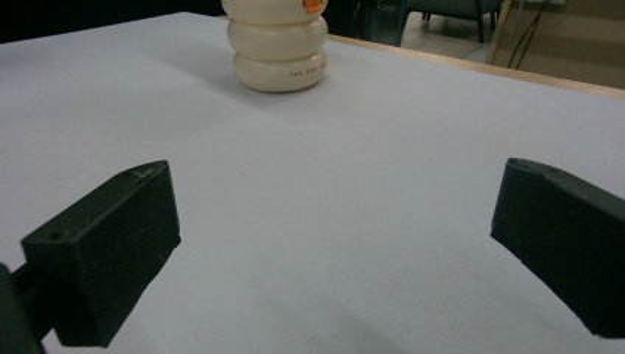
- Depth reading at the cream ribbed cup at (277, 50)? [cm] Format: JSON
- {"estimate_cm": 30.2}
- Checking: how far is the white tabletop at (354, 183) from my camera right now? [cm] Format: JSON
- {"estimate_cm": 21.5}
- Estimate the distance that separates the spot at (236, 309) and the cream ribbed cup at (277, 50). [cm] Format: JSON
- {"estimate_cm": 23.8}
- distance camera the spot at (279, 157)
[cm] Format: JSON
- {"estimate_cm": 24.1}
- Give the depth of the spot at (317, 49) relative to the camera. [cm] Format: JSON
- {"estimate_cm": 32.6}
